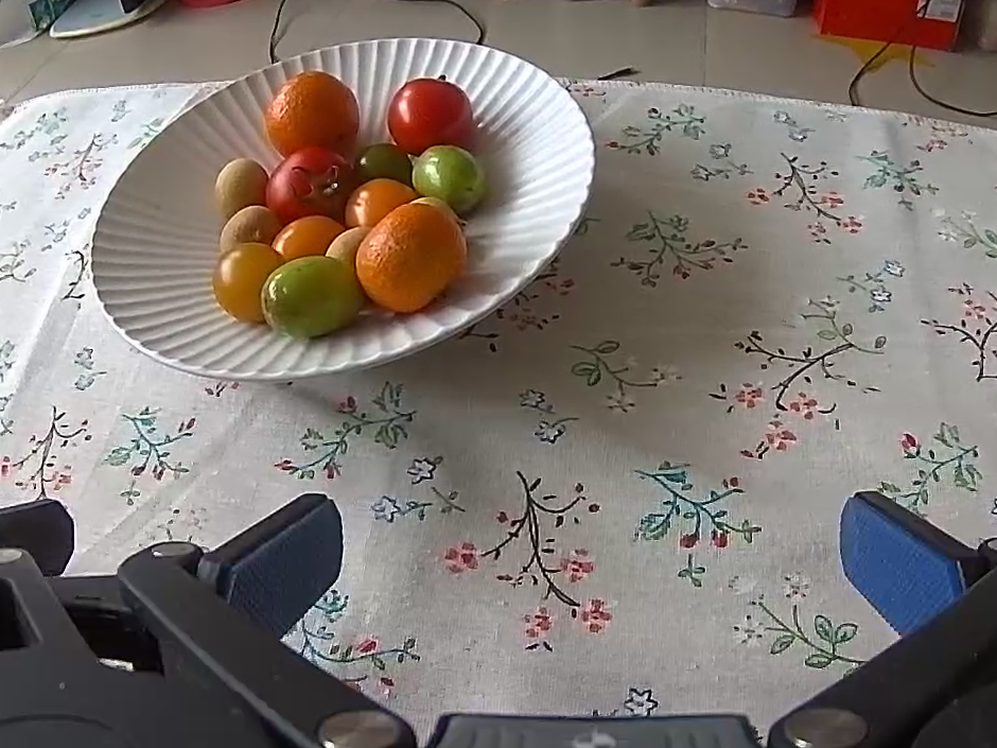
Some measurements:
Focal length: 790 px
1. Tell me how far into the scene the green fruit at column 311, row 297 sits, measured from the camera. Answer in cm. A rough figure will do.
24 cm
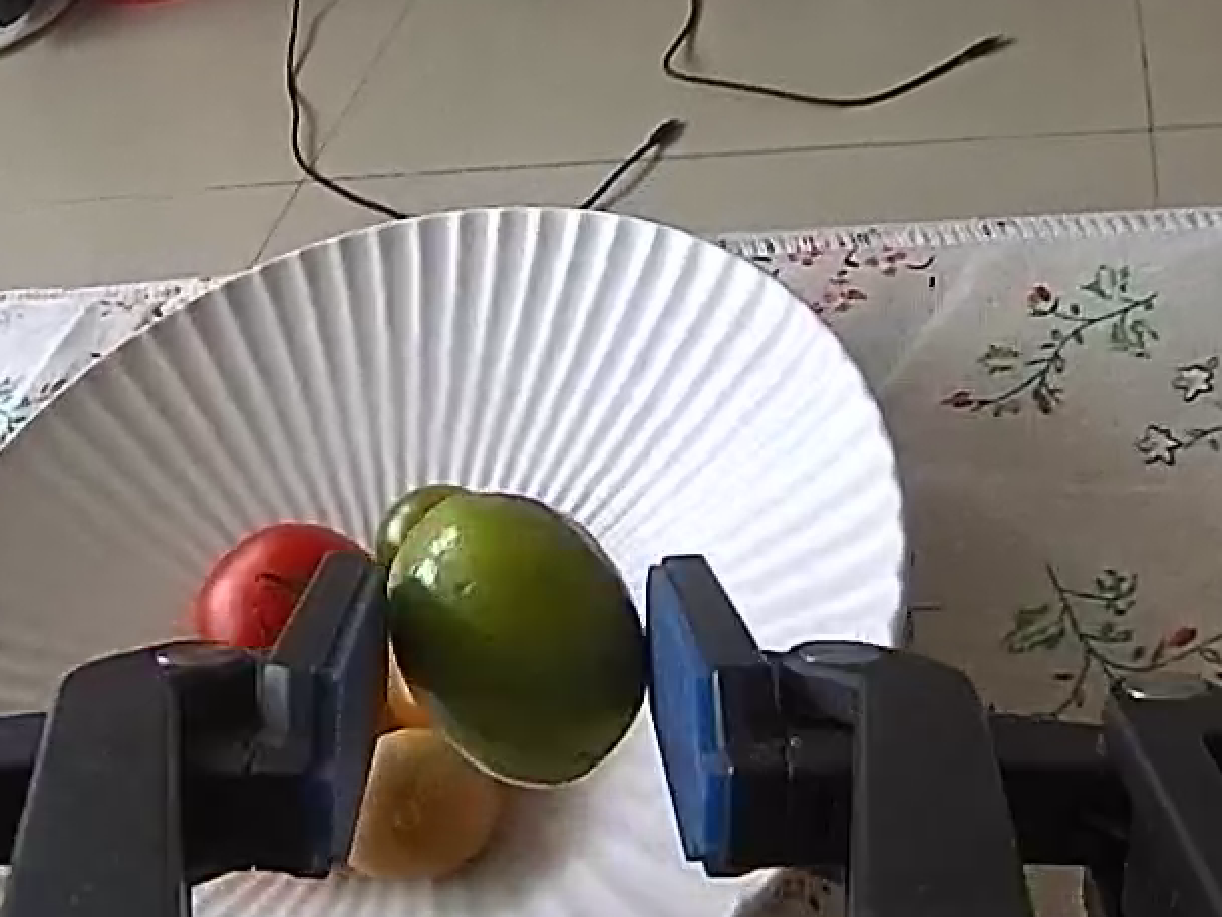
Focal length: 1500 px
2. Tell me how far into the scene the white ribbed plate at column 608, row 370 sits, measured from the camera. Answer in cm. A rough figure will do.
30 cm
